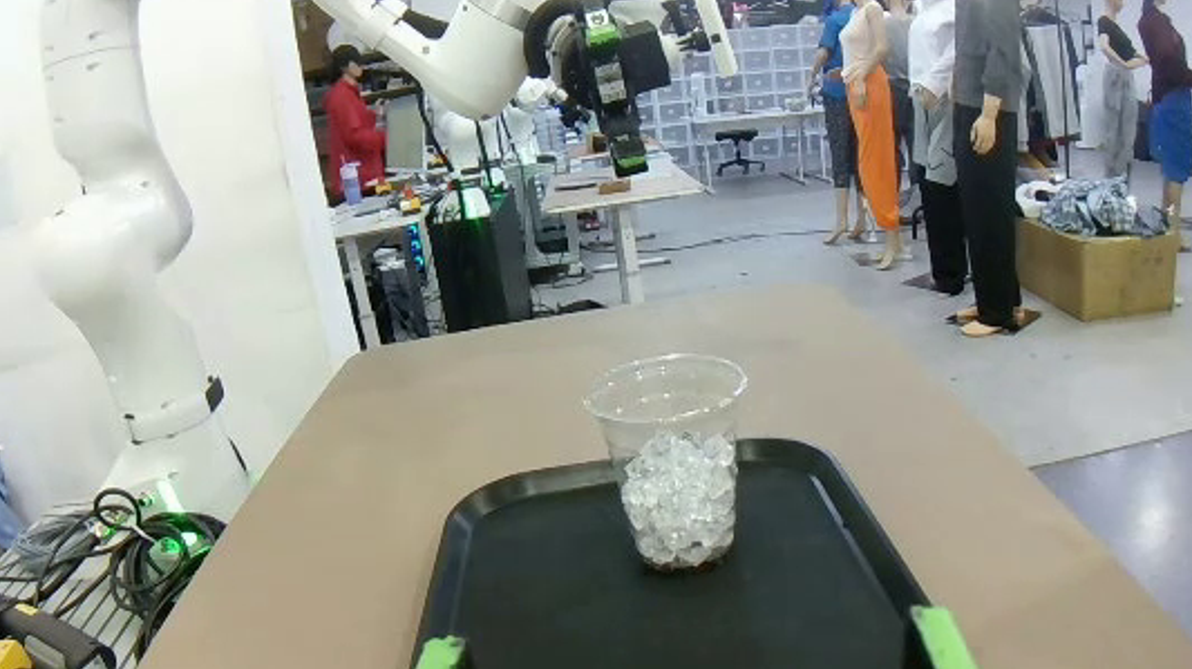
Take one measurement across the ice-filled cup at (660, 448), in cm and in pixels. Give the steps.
True span ≈ 11.5 cm
Edges: (651, 563), (668, 356)
Span in pixels = √((668 - 651)² + (563 - 356)²) = 208 px
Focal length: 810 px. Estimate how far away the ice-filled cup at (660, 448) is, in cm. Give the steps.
Distance = focal length × true span / span in pixels = 810 × 11.5 / 208 = 44.8 cm
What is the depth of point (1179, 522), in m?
1.774
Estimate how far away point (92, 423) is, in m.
1.976
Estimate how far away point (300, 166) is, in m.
1.814
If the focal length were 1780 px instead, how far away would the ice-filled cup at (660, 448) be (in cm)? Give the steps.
Distance = focal length × true span / span in pixels = 1780 × 11.5 / 208 = 98.4 cm
